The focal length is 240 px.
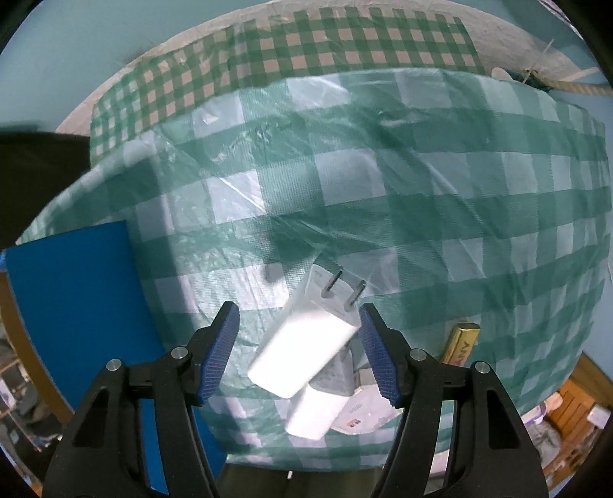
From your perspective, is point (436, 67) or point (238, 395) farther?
point (238, 395)

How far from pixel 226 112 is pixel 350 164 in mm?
81

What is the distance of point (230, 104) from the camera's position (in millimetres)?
121

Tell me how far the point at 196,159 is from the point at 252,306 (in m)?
0.101

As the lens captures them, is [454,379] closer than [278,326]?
Yes

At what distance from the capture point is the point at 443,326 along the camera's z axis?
0.134 meters

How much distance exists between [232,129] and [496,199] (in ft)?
0.568

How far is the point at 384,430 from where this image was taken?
163 mm

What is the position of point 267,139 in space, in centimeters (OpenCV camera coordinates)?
(-1.7, -6.2, 12.4)

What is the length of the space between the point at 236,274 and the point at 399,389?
4.50 inches

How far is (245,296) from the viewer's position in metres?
0.148

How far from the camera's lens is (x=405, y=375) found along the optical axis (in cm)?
6.6

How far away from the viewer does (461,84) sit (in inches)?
3.81

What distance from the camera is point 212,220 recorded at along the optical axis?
140mm

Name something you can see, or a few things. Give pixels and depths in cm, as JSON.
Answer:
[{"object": "white plug-in charger", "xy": [307, 341], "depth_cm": 9.5}, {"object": "green checked tablecloth", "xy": [441, 215], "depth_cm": 12.0}]

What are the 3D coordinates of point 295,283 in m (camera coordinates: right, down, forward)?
(-0.001, 0.021, 0.141)

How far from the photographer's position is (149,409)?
128mm
